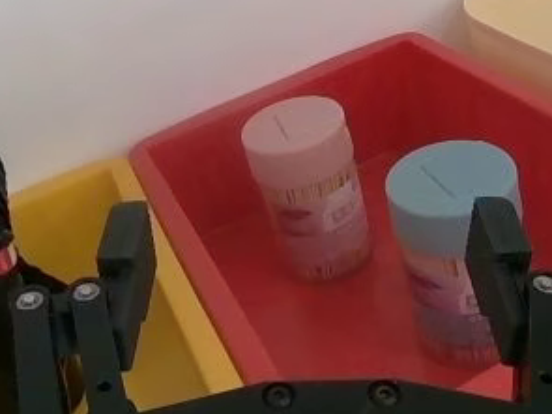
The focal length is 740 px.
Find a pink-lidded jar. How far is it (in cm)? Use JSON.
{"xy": [298, 145], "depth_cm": 34.1}
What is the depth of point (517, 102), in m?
0.348
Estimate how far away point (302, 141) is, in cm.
34.3
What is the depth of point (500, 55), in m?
0.401
